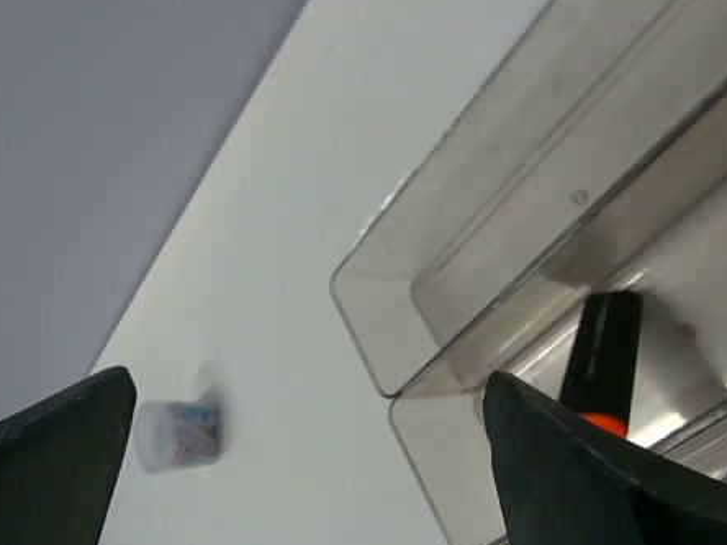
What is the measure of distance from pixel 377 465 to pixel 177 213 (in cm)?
34.2

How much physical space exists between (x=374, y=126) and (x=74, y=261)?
359 millimetres

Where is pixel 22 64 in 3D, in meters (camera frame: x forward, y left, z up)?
(0.440, 0.238, 0.145)

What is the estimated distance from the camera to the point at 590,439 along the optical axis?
0.10m

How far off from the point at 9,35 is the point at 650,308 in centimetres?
42.2

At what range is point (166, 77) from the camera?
19.50 inches

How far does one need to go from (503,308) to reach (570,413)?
0.17m

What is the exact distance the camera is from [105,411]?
128 millimetres

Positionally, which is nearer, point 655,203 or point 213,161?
point 655,203

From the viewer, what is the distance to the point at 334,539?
416mm

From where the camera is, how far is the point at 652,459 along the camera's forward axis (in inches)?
3.71

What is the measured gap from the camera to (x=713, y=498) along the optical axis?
0.08 m

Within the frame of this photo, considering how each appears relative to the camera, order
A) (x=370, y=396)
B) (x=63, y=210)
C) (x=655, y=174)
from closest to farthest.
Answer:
(x=655, y=174) < (x=370, y=396) < (x=63, y=210)

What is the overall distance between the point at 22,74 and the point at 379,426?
1.137 ft

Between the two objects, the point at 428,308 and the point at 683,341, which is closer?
the point at 683,341

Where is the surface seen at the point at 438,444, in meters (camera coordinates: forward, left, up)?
(0.302, -0.035, -0.081)

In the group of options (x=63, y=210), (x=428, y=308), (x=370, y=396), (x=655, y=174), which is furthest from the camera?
(x=63, y=210)

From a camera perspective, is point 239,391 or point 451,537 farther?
point 239,391

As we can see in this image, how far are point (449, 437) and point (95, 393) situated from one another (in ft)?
0.71

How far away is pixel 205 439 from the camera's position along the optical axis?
20.62 inches

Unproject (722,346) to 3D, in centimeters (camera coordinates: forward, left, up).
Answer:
(25.2, -13.8, -2.9)

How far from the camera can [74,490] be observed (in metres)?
0.11

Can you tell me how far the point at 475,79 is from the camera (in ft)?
1.16
